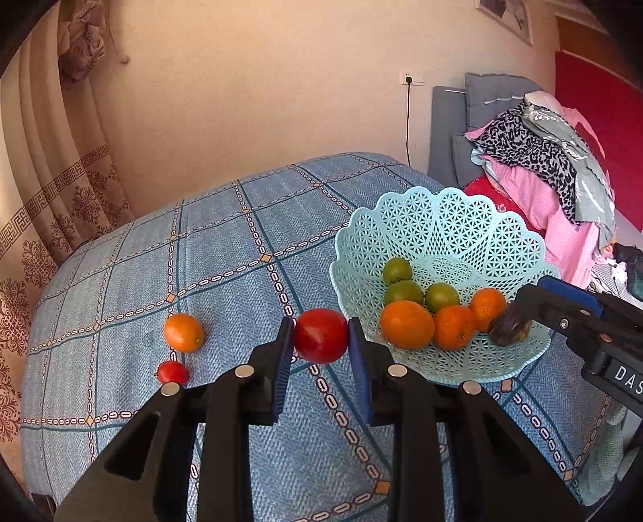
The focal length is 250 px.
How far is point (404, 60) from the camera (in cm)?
94.3
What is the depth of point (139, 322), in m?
0.228
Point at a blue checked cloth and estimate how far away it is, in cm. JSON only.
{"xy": [240, 256], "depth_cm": 29.6}
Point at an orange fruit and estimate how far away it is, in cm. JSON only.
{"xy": [407, 325], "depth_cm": 16.3}
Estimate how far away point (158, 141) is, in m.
0.803
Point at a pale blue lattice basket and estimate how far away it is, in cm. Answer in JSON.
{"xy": [454, 238], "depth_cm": 25.6}
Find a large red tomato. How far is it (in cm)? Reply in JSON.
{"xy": [320, 329], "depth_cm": 11.4}
